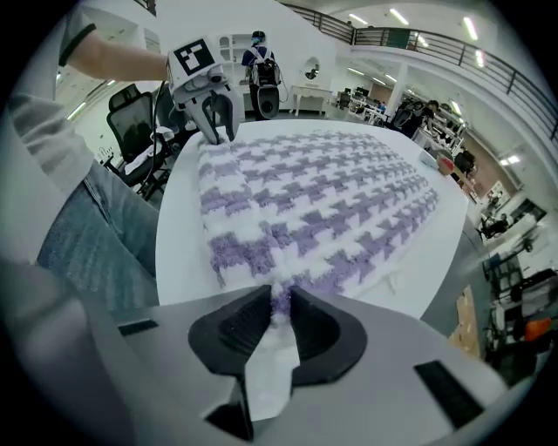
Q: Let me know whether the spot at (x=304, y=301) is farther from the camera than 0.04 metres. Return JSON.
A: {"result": true}
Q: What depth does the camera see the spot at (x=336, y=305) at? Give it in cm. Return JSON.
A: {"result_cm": 6.9}
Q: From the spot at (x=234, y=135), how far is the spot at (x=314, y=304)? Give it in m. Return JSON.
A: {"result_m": 0.303}
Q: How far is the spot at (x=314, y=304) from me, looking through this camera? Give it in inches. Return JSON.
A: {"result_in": 2.9}
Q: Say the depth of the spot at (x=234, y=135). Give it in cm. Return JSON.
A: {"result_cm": 23.0}
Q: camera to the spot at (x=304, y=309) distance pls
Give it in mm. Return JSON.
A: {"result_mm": 82}
